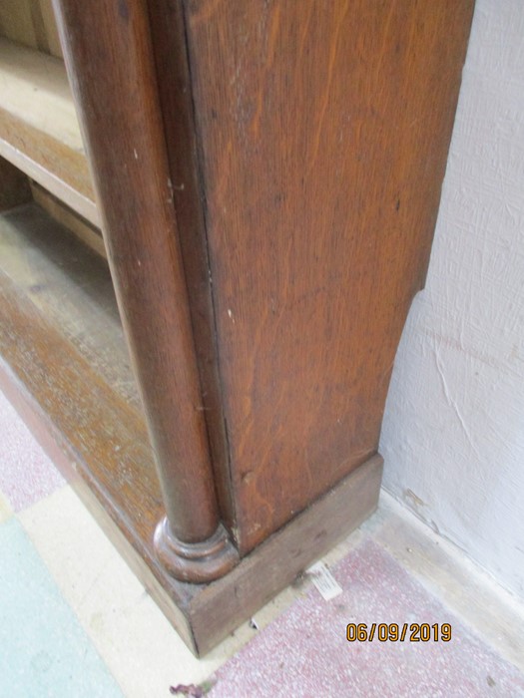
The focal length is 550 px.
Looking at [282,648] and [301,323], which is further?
[282,648]

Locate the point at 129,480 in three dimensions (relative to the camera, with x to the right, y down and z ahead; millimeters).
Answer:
(-180, 178, 743)

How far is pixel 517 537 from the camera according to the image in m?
0.71

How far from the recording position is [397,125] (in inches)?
18.2

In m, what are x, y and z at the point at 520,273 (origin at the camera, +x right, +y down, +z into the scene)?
(0.25, -0.07, 0.54)

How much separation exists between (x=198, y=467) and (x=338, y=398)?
184 mm

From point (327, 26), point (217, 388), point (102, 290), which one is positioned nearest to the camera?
point (327, 26)

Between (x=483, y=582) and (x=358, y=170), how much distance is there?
0.62 m

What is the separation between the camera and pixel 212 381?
49cm

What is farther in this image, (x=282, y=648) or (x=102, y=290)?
(x=102, y=290)

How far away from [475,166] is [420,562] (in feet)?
1.84

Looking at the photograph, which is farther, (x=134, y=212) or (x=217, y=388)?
(x=217, y=388)

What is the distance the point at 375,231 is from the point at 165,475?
32cm

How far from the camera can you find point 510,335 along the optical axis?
58 centimetres

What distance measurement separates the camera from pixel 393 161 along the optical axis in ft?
1.59

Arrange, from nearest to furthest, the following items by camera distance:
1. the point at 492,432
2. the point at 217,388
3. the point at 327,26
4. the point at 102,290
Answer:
the point at 327,26 < the point at 217,388 < the point at 492,432 < the point at 102,290

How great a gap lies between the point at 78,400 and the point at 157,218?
54cm

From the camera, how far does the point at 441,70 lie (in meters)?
0.47

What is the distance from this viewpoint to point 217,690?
2.26 ft

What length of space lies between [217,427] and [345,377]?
0.56 feet

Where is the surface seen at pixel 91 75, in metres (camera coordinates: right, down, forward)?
(-0.10, -0.17, 0.33)

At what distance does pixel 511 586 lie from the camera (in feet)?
2.46

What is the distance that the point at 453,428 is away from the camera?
2.32 feet
